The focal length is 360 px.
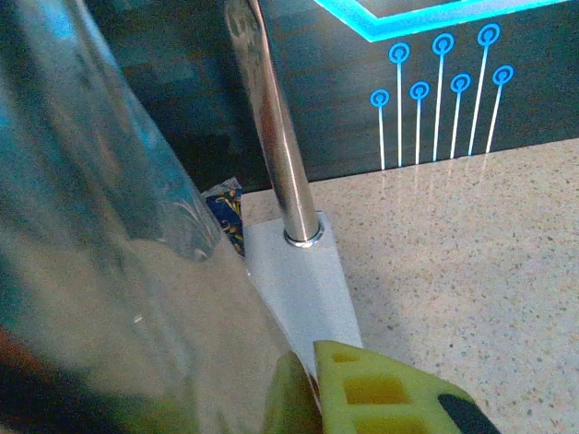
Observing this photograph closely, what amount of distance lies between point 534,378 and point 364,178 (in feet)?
0.769

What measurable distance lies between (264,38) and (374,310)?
0.693ft

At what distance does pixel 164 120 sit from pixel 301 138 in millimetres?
137

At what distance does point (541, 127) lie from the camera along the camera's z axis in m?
0.362

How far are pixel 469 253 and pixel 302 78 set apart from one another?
0.697 feet

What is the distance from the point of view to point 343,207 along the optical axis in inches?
14.64

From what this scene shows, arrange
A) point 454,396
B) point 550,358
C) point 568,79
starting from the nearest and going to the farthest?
point 454,396 < point 550,358 < point 568,79

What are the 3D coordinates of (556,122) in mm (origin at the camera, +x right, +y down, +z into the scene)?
(268, -95, 357)

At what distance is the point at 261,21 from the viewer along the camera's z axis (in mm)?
184

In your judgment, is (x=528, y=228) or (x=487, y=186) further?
(x=487, y=186)

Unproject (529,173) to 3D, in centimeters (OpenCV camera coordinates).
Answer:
(23.5, -4.2, 34.9)

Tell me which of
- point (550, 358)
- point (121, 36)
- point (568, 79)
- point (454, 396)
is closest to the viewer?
point (454, 396)

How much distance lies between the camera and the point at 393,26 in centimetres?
29.6

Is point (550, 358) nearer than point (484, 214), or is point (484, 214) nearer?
point (550, 358)

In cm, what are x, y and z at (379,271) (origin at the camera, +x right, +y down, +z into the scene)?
(7.8, 4.7, 31.2)

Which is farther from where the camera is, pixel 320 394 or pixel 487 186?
pixel 487 186

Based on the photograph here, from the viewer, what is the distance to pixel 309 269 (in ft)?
0.813

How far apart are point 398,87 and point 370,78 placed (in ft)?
0.095

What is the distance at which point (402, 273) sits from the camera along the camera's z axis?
30.5 cm

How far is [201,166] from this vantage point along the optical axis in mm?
398

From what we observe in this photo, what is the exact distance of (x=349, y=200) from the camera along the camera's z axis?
377 millimetres

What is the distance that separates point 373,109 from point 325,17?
0.315 feet

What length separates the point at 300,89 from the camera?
33.6cm
